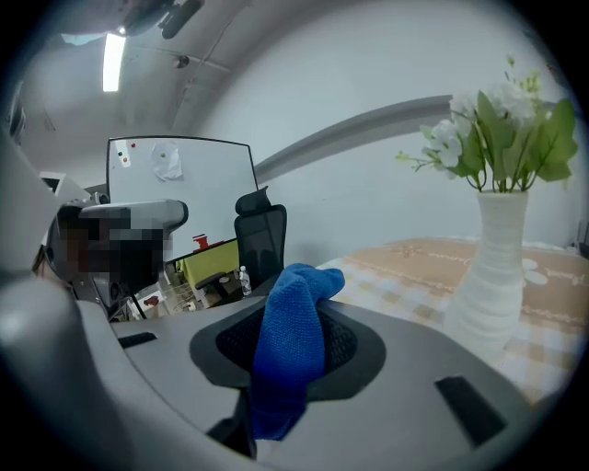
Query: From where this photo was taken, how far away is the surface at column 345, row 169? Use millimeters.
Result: 986 mm from the camera.
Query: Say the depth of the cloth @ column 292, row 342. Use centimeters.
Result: Around 7.6 cm.
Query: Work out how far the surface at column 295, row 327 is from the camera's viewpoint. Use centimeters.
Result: Maybe 7.8 cm.
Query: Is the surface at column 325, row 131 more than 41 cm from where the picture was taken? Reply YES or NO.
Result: YES
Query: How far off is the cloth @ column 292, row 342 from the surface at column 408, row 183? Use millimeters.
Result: Roughly 1105 mm in a straight line.
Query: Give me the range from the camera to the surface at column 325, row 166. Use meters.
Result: Looks like 1.072 m.
